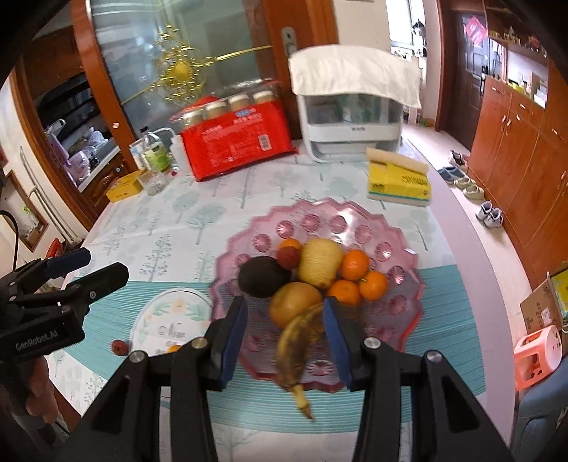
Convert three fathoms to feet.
Three fathoms is 18 feet.
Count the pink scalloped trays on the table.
One tray.
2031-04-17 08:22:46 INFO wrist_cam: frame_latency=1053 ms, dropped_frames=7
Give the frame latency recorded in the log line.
The recorded frame latency is 1053 ms.
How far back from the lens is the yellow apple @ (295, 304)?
about 240 millimetres
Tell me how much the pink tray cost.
I can't tell what the tray cost from a photo.
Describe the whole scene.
A table with a tree-patterned cover holds a pink scalloped tray of fruit, a plate, and several containers and packages along the far side. Black gripper parts reach in from the bottom and left of the view. Behind the table are a wood-framed glass partition, reddish-brown cabinets and shoes on the floor.
